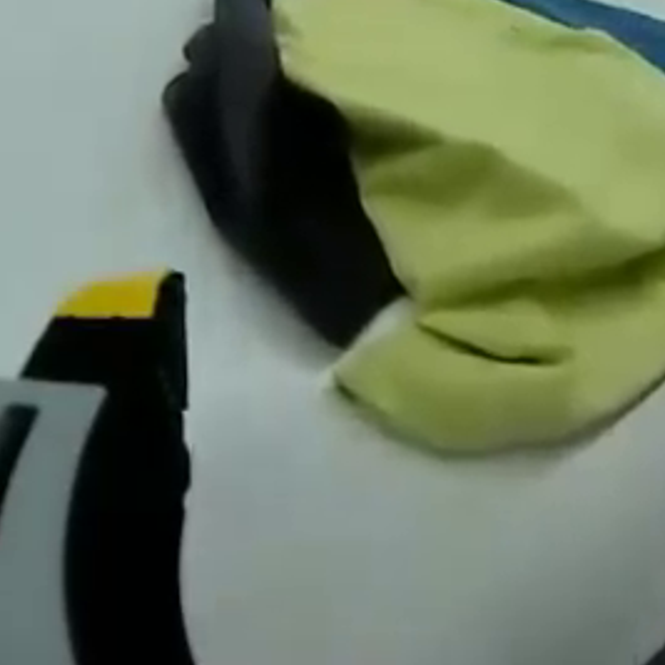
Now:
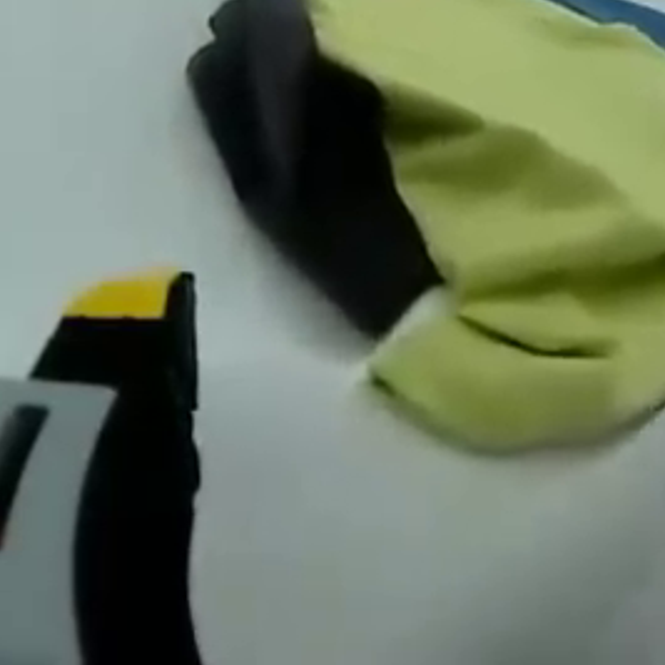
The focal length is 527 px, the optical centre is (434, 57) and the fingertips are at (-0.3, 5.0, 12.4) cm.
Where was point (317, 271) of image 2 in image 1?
[285, 285]
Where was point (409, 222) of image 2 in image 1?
[373, 236]
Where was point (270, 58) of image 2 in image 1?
[237, 84]
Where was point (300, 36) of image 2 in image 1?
[266, 60]
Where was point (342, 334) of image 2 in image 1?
[308, 345]
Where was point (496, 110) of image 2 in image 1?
[456, 125]
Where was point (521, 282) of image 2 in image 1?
[483, 291]
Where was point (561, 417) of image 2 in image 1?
[522, 421]
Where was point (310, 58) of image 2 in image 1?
[275, 82]
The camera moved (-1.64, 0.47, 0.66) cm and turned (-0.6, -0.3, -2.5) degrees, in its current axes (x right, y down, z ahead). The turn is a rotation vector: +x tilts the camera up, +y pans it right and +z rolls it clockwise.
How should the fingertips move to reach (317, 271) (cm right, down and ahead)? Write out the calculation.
Match in image 1: (285, 285)
Lens distortion: too large to triangulate
Estimated depth ≈ 17.1 cm
Right of the camera ≈ -4.1 cm
Down from the camera ≈ 7.5 cm
Offset = (right, down, depth) − fingertips = (-4.1, 7.5, 17.1) − (-0.3, 5.0, 12.4) = (-3.8, 2.5, 4.7) cm
Between the fingers? no
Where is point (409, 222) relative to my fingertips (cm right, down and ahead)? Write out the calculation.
Match in image 1: (373, 236)
Lens distortion: small
Without the rotation = (373, 236) rotated by (0.6, 0.3, 2.5) degrees = (368, 227)
Shift in x = 368 − 409 = -41 px
Pixels from centre = 368 − 434 = -66 px
Depth = (focal length × move right − pixels from centre × move ahead) / shift = (527 × (-1.64) − (-66) × 0.66) / (-41) = (-864.28 − (-43.56)) / (-41) = -820.72 / (-41) = 20.0 cm
Right of the camera ≈ -1.0 cm
Down from the camera ≈ 6.5 cm
Offset = (right, down, depth) − fingertips = (-1.0, 6.5, 20.0) − (-0.3, 5.0, 12.4) = (-0.7, 1.5, 7.6) cm
Between the fingers? no
